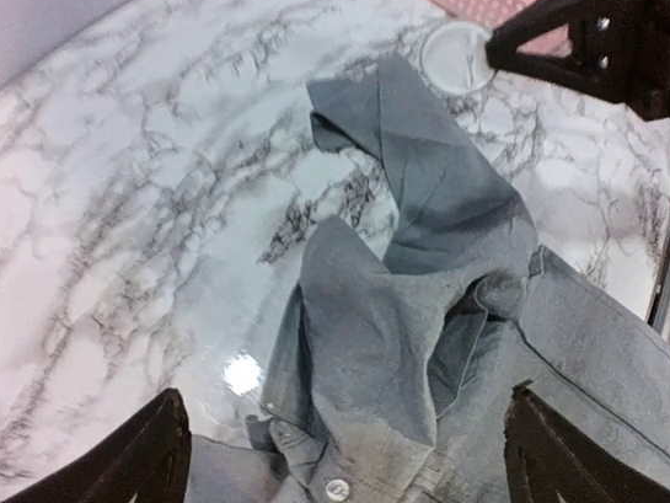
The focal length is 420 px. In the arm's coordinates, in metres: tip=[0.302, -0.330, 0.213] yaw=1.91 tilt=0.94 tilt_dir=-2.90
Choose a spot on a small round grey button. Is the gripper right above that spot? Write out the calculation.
Small round grey button: at (337, 490)
Going straight down, the gripper lands at: (312, 414)
Offset right in the image ≈ 0.012 m
Offset up in the image ≈ -0.039 m
Image right, in the arm's axes = (cos(yaw), sin(yaw)) = (cos(1.91), sin(1.91)) = (-0.333, 0.943)
Image up, in the arm's axes = (-sin(yaw), cos(yaw)) = (-0.943, -0.333)
Move = offset right · image right + offset up · image up = 0.012 · (-0.333, 0.943) + (-0.039) · (-0.943, -0.333) = (0.033, 0.024) m
Target = tip + move = (0.302, -0.330) + (0.033, 0.024) = (0.335, -0.306) m
Distance to move = √(0.033² + 0.024²) = 0.041 m
Lined up (within 0.02 m)? 0.041 ≥ 0.02, so no
